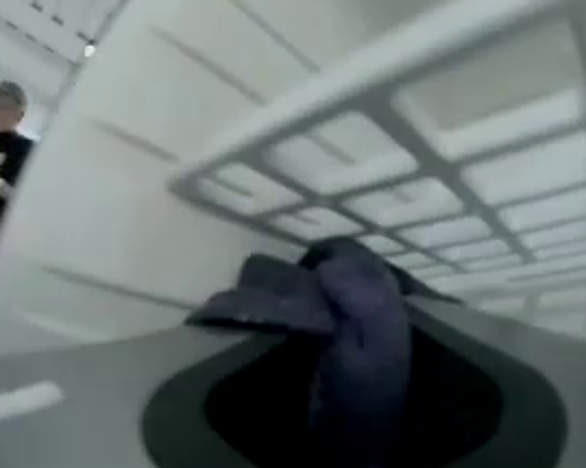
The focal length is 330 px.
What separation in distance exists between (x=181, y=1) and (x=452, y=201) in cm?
12.0

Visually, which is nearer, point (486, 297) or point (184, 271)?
point (184, 271)

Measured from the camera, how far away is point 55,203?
0.078m

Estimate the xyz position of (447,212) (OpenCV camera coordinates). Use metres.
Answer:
(0.044, -0.005, 0.088)

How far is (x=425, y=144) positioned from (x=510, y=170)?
0.516ft

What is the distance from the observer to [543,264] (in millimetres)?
137

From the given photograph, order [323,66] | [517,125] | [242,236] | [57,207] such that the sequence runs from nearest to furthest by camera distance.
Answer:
[517,125] < [57,207] < [242,236] < [323,66]

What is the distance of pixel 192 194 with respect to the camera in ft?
0.326

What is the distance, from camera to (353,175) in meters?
0.080

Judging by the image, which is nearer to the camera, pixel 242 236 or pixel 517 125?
pixel 517 125

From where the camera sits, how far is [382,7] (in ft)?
0.633

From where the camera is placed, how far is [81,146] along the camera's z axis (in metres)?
0.083

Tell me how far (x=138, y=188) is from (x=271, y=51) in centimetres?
8.6

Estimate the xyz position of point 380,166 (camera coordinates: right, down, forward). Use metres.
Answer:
(0.021, -0.016, 0.075)

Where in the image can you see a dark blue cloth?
(343,347)

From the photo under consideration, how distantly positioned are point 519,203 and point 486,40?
0.195 ft

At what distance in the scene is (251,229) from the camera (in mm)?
116

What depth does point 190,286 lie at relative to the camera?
0.329 ft
